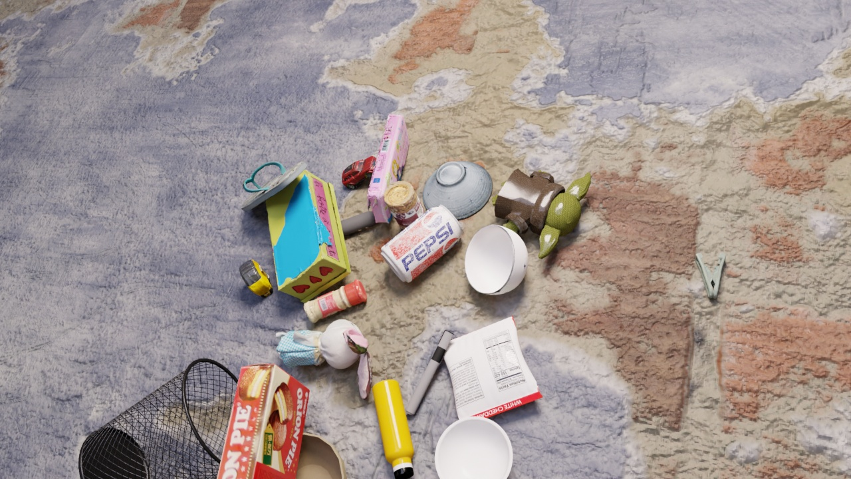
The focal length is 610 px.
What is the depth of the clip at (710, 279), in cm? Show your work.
Edge pixels: (696, 253), (716, 298)
Physical size ≈ 7.4 cm
Apparent size = sqrt((716 - 696)^2 + (298 - 253)^2) = 49 px
Depth = focal length * physical size / apparent size = 610 * 7.4 / 49 = 92.1 cm
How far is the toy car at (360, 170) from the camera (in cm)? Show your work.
Edge pixels: (342, 183), (376, 158)
Physical size ≈ 8.5 cm
Apparent size = sqrt((376 - 342)^2 + (183 - 158)^2) = 42 px
Depth = focal length * physical size / apparent size = 610 * 8.5 / 42 = 123.5 cm
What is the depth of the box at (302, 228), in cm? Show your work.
Edge pixels: (294, 180), (317, 295)
Physical size ≈ 22.0 cm
Apparent size = sqrt((317 - 294)^2 + (295 - 180)^2) = 117 px
Depth = focal length * physical size / apparent size = 610 * 22.0 / 117 = 114.7 cm
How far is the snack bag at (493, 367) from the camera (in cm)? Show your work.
Edge pixels: (472, 332), (502, 413)
Physical size ≈ 13.1 cm
Apparent size = sqrt((502 - 472)^2 + (413 - 332)^2) = 86 px
Depth = focal length * physical size / apparent size = 610 * 13.1 / 86 = 92.9 cm
